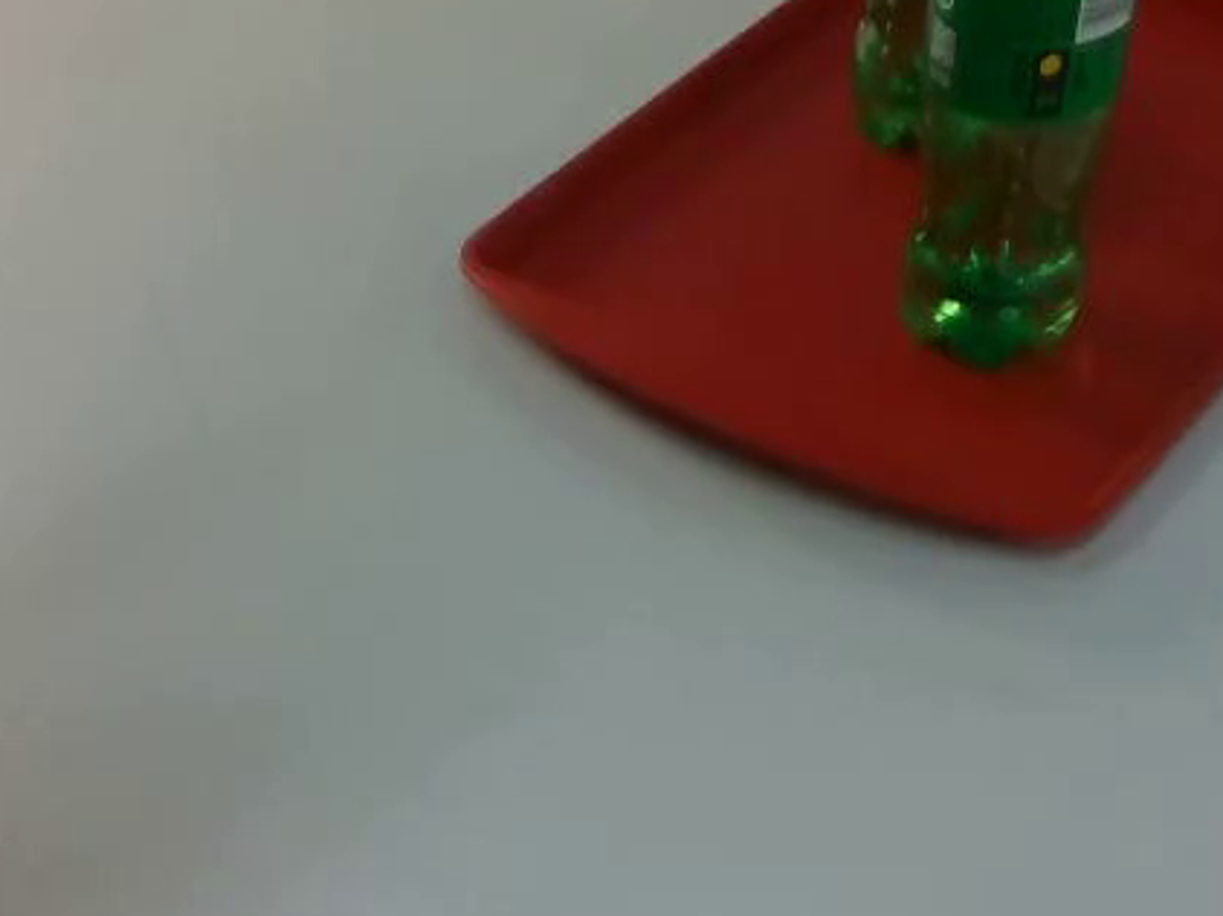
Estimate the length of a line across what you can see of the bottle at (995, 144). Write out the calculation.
Real size: about 5.2 cm
Opposite edges: (926, 136), (1096, 157)
Size in pixels = sqrt((1096 - 926)^2 + (157 - 136)^2) = 171 px
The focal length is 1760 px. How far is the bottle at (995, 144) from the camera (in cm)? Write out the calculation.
Depth = focal length * real size / size in pixels = 1760 * 5.2 / 171 = 53.5 cm
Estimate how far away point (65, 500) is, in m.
0.587
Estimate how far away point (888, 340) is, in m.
0.614
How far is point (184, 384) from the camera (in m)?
0.623
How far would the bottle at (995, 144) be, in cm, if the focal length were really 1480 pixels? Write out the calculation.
Depth = focal length * real size / size in pixels = 1480 * 5.2 / 171 = 45.0 cm
